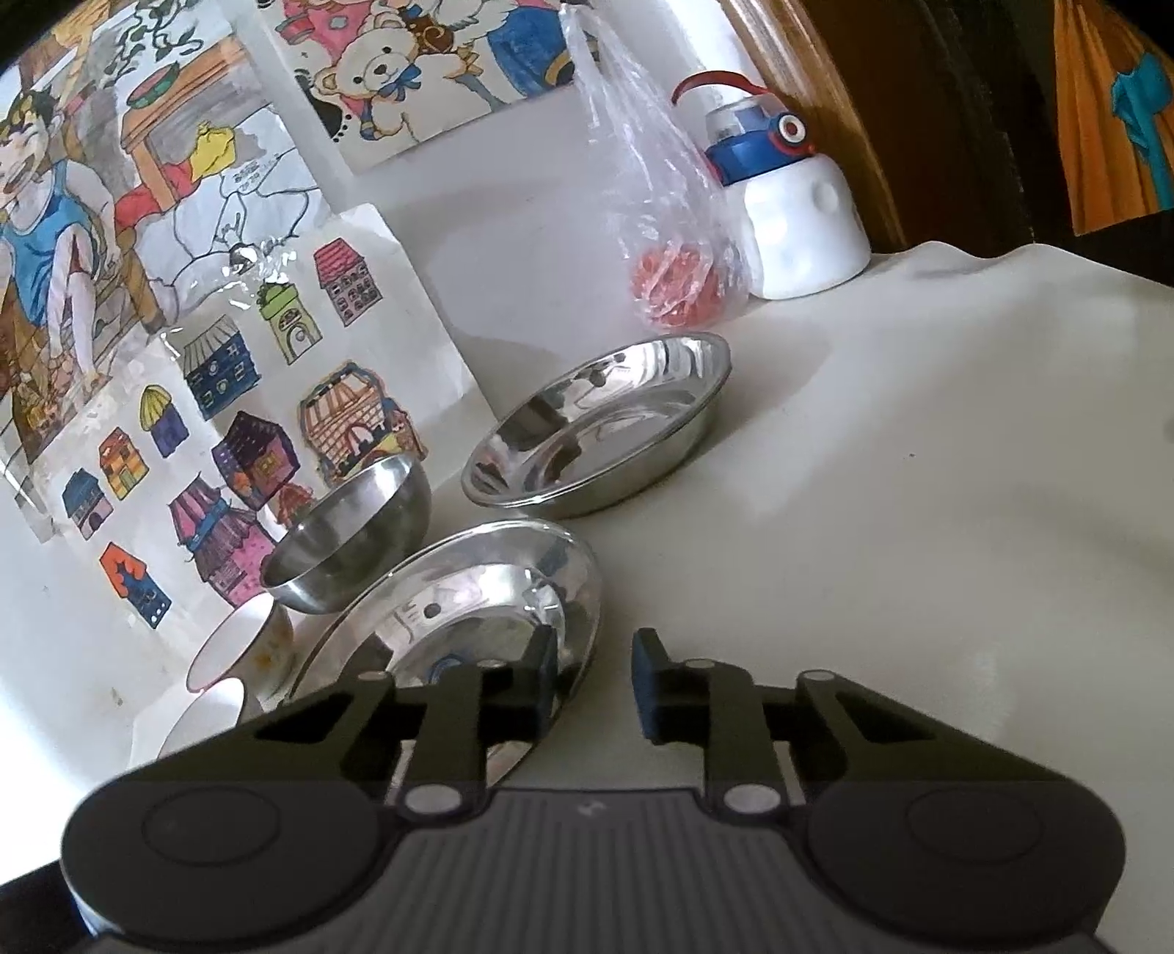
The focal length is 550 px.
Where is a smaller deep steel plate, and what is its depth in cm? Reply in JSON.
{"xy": [602, 434], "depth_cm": 31.6}
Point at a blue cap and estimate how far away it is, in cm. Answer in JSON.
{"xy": [748, 157], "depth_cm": 31.8}
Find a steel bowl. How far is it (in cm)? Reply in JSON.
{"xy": [352, 543], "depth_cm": 26.5}
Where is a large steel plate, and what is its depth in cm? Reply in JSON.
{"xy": [478, 609], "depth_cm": 21.5}
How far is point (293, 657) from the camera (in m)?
0.292
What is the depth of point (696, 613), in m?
0.184
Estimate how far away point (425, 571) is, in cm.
22.7
